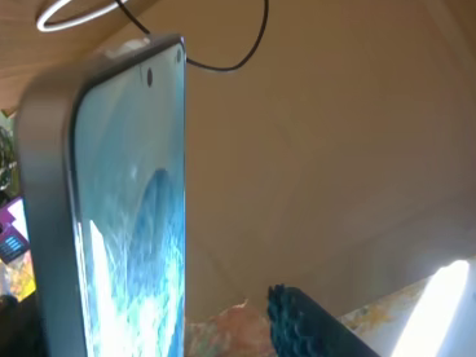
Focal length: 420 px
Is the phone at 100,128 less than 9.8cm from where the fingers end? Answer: yes
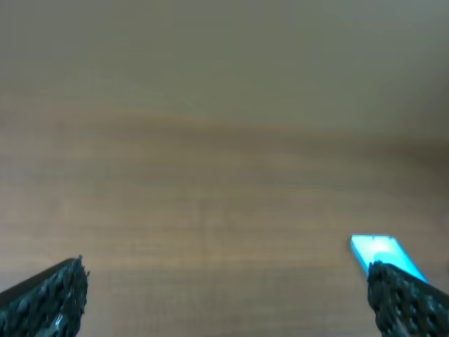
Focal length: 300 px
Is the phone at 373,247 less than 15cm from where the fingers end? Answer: no
